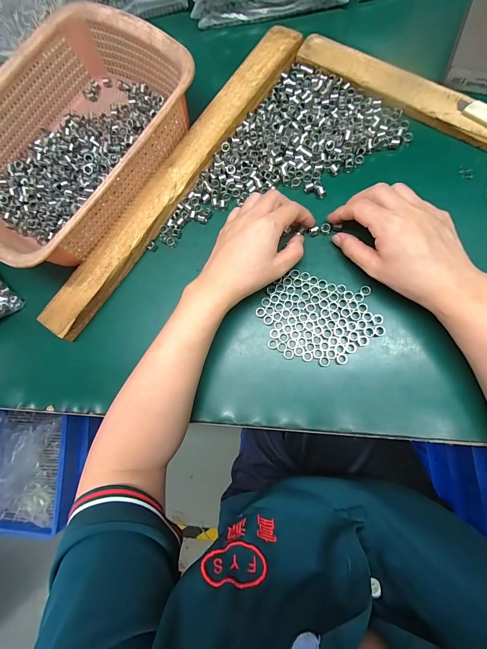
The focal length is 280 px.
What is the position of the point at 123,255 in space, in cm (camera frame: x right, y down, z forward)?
(-13.9, -8.0, 32.5)

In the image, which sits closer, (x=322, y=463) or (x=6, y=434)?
(x=322, y=463)

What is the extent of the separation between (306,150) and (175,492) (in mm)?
1075

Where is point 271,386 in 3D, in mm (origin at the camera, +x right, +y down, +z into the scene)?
(30, 66, 298)

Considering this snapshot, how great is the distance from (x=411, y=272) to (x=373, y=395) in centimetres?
12.2

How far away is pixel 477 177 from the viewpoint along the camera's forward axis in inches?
11.74

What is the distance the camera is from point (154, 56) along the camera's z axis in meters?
0.318

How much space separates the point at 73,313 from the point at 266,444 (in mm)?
308

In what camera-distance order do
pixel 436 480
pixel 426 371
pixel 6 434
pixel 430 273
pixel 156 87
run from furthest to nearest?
pixel 6 434, pixel 436 480, pixel 156 87, pixel 426 371, pixel 430 273

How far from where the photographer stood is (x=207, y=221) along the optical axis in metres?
0.340

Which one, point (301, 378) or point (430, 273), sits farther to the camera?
point (301, 378)

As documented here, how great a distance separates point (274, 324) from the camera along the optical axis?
11.91 inches

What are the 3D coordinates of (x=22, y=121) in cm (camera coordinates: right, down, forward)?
(-28.1, -25.8, 35.6)

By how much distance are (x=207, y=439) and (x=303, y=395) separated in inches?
34.58

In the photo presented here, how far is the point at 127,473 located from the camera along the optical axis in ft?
0.837

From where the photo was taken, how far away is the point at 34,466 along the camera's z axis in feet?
3.005

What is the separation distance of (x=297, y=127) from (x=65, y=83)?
31.1 cm

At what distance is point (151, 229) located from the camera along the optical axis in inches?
13.06

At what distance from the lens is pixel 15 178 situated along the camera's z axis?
14.23 inches

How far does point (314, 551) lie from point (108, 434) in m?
0.197

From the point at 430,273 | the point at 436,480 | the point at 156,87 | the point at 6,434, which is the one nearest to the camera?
the point at 430,273

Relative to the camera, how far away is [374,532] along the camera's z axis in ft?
0.703
